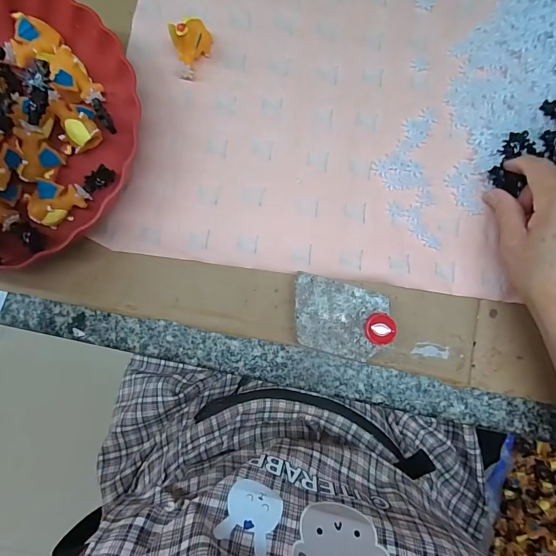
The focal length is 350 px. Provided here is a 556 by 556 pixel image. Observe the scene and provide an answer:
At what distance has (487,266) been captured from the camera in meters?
0.32

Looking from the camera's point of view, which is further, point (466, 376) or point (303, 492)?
point (466, 376)

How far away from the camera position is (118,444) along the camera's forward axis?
14.63 inches

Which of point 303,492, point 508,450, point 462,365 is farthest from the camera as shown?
point 508,450

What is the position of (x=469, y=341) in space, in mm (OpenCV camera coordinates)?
(171, 57, 313)

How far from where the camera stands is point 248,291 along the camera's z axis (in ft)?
1.03

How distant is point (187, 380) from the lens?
0.38 meters

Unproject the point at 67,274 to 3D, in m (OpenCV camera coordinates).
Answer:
(-0.188, -0.003, 0.313)

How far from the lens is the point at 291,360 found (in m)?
0.32

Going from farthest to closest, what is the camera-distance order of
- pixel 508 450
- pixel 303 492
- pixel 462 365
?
pixel 508 450 > pixel 462 365 > pixel 303 492

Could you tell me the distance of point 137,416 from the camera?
14.40 inches

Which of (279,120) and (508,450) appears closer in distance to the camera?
(279,120)

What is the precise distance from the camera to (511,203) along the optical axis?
0.978 feet

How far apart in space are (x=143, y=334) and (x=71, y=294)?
0.07 m

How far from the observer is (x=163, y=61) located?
332mm

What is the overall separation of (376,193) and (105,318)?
27.1 cm

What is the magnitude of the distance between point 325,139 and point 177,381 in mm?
289

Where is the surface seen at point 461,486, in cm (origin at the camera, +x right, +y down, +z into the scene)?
(19.5, 22.1, 37.1)

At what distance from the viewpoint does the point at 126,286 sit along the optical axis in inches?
12.28

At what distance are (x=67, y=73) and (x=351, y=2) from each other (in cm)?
27.3

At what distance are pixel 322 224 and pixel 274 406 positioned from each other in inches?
7.23

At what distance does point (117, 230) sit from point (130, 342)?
102 mm
